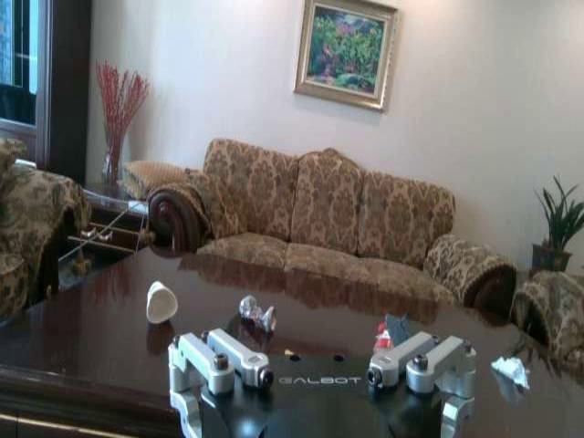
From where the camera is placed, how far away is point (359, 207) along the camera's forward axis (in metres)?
2.416

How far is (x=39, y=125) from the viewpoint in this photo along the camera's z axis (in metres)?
2.261

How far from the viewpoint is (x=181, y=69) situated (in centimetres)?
261.5

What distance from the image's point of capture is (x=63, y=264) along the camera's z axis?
4.721ft

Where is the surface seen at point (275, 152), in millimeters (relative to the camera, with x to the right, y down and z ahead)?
(-171, -437, 2448)

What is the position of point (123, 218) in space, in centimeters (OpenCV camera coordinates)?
(-110.4, -2.4, 189.0)

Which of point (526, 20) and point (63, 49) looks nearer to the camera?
point (63, 49)

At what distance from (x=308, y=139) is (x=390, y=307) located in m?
1.664

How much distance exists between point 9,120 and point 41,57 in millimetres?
459

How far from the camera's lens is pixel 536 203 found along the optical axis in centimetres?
269.8

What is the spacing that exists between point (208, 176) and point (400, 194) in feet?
4.852

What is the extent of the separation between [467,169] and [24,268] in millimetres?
3068

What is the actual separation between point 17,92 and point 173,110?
111.5cm

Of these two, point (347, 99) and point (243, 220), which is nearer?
point (243, 220)

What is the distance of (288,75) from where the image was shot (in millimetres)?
2619

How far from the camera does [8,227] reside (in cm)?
121.6

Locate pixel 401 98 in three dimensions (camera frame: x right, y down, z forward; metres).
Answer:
(0.939, -0.833, 2.624)

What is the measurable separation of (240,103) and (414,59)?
5.118ft

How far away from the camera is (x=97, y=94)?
2.635m

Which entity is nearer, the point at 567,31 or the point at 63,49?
the point at 63,49

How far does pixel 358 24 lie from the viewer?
255.1 cm
